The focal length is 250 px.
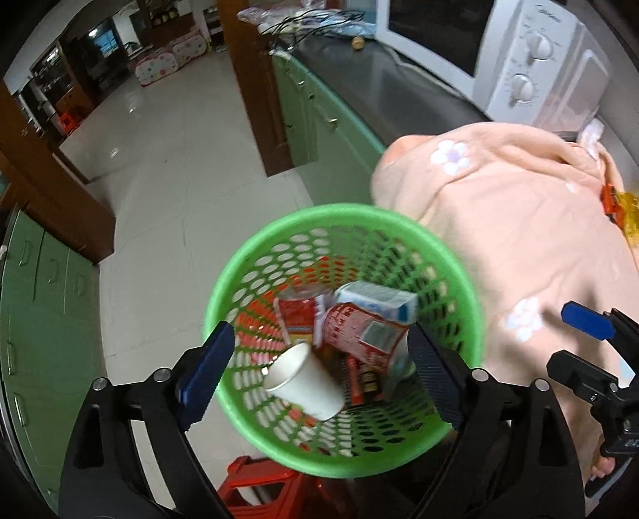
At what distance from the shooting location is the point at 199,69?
2127 mm

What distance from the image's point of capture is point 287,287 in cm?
31.9

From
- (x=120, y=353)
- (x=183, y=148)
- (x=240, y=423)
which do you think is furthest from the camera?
(x=183, y=148)

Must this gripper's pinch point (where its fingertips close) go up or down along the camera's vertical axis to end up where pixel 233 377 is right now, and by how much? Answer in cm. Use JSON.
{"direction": "down", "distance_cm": 8.2}

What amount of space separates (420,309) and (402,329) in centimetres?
7.4

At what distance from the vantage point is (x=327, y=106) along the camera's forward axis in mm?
408

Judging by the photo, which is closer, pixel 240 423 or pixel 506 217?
pixel 240 423

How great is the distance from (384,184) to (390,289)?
13.5 centimetres

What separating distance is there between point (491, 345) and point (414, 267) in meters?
0.124

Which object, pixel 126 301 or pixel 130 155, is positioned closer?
pixel 126 301

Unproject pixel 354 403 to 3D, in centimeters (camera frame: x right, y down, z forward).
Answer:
(3.6, 15.9, 23.3)

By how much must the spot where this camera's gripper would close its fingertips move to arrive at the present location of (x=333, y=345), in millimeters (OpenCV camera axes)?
(14, 72, 154)

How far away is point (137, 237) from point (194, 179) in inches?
18.85

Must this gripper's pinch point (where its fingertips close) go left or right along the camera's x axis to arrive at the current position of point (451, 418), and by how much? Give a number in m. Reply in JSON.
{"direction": "right", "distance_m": 0.044}

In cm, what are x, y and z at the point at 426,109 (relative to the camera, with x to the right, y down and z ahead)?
(14.7, -20.8, 27.9)

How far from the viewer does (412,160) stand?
0.759 feet

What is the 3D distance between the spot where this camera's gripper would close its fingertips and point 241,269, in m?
0.133

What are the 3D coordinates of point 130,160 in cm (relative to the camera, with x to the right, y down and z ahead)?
(-153.6, -77.9, 141.8)

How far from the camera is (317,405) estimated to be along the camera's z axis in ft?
0.765

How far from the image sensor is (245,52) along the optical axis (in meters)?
0.579

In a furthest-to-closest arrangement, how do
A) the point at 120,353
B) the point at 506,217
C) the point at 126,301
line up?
the point at 126,301 → the point at 120,353 → the point at 506,217

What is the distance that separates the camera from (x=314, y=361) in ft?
0.833

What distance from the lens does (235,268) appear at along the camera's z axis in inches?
9.02

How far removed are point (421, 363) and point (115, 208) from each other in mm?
1873

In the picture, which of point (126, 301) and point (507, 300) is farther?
point (126, 301)

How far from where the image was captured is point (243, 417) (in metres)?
0.175

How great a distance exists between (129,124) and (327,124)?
2.672m
